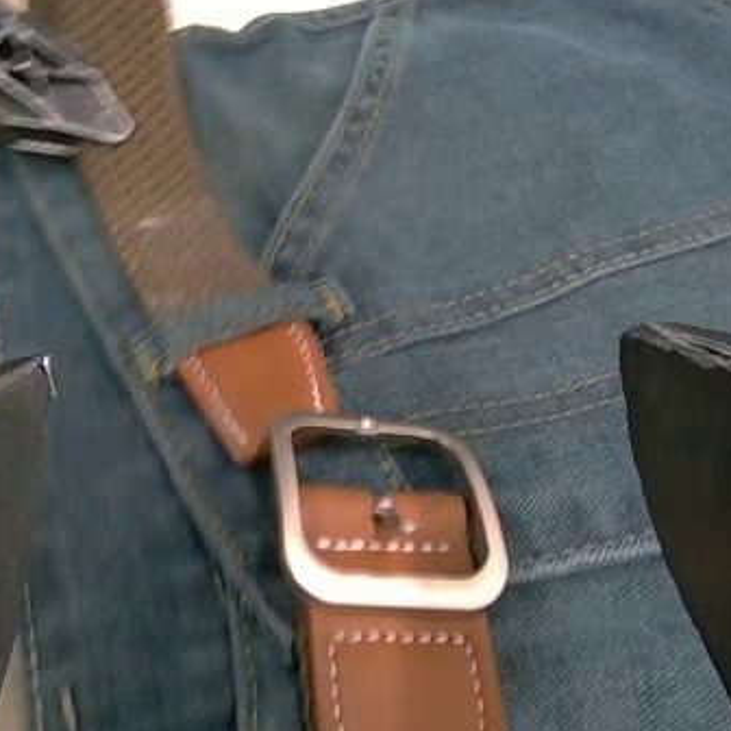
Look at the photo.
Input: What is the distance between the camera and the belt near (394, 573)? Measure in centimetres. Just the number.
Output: 15.0
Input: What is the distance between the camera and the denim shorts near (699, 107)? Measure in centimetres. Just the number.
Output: 26.9
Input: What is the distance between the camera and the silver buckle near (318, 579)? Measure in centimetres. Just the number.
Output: 14.6
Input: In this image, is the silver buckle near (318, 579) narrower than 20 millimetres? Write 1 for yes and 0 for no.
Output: 0
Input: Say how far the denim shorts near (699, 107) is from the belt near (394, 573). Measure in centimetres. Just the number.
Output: 20.0
